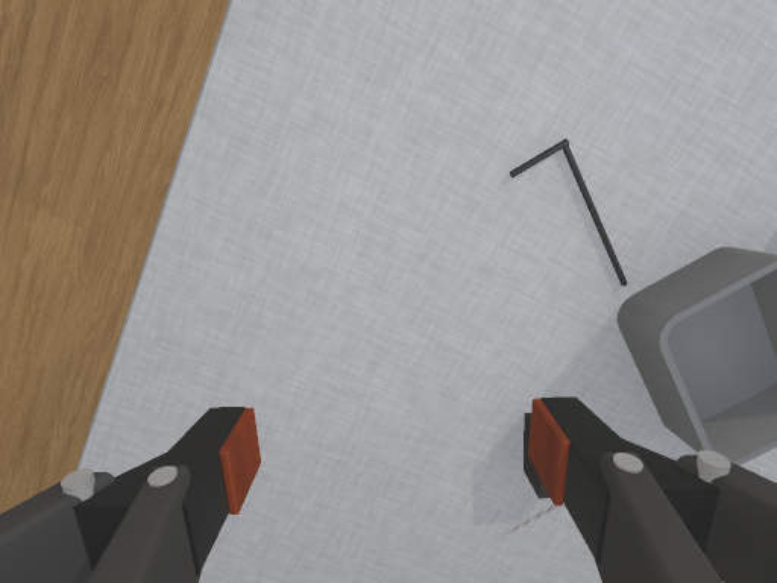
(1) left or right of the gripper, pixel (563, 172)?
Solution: Pixel (563, 172) lies to the gripper's right.
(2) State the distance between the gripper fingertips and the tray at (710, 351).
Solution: The Euclidean distance from the gripper fingertips to the tray is 0.21 m.
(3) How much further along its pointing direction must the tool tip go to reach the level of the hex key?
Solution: Only counting the approach direction, the hex key is forward of the fingertip plane by 0.11 m.
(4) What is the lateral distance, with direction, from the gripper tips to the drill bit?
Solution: Centering the tool tip on the drill bit calls for a sideways translation of 0.09 m right.
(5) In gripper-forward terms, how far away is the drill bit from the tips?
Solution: The approach-axis offset between the TCP and the drill bit is 0.11 m.
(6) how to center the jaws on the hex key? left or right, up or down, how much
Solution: Centering the claw on the hex key means moving it 0.09 m right and 0.05 m up.
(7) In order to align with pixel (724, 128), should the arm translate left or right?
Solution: To center on pixel (724, 128), the arm must translate right.
